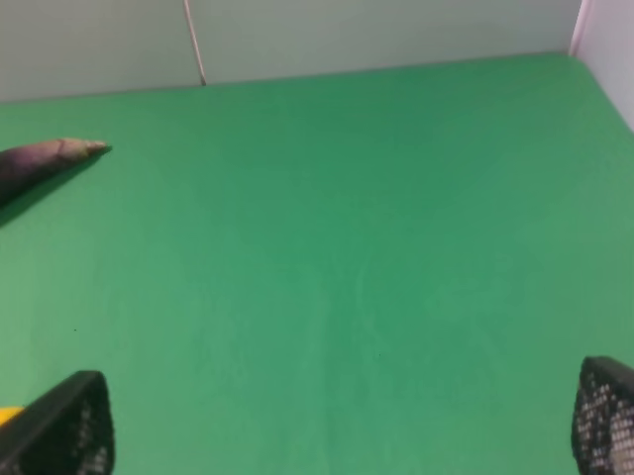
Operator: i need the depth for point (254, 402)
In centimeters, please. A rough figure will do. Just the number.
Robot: 40
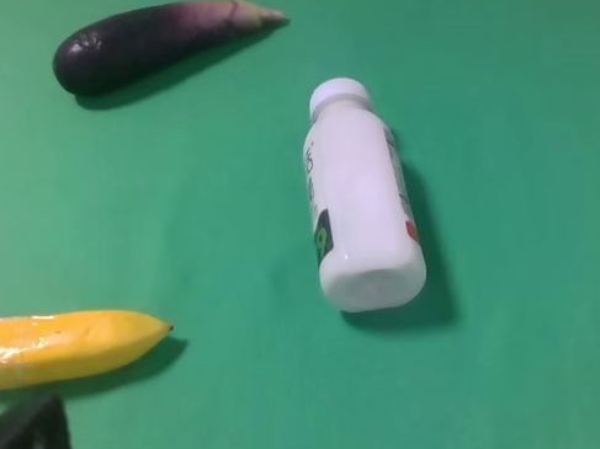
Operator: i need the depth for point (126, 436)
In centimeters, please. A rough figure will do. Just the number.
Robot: 38
